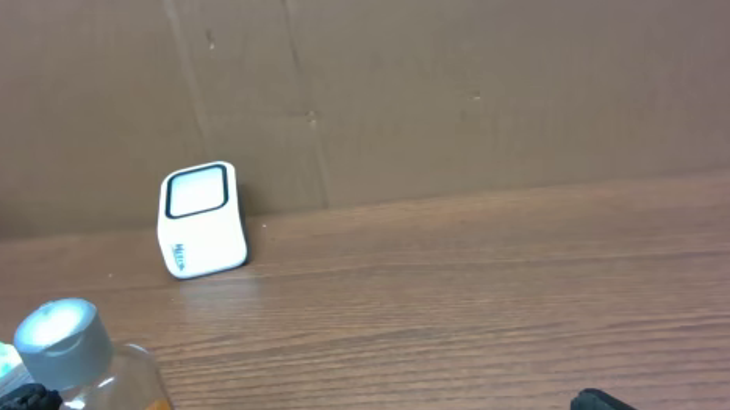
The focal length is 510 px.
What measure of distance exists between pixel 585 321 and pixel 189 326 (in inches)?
13.15

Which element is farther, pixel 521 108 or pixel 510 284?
pixel 521 108

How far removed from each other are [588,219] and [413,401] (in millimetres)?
289

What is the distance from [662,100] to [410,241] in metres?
0.299

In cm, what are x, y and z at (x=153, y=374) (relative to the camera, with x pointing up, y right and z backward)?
(-7.6, -9.4, -21.7)

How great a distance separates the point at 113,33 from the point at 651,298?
628 millimetres

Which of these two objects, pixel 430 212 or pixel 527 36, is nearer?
pixel 527 36

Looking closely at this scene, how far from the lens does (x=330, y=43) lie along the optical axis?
22.55 inches

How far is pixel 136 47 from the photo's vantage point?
0.607 meters

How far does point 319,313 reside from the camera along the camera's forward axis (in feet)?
1.457

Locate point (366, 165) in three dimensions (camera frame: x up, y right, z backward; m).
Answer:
(0.049, 0.001, -0.631)

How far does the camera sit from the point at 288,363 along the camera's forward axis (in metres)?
0.387

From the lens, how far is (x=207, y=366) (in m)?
0.398

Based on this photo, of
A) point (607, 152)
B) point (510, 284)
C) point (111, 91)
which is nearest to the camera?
point (510, 284)

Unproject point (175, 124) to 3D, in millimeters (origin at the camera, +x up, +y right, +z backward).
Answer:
(104, -245, -643)

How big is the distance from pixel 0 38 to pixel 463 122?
598 mm

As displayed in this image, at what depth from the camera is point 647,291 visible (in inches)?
15.84

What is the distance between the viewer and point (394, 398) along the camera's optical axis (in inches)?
13.36

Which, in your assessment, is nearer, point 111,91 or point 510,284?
point 510,284

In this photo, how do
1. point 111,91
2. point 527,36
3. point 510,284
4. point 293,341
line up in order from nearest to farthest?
1. point 293,341
2. point 510,284
3. point 527,36
4. point 111,91

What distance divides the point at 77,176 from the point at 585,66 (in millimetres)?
669

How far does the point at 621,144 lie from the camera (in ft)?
1.895

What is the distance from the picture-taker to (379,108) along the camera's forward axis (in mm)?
598
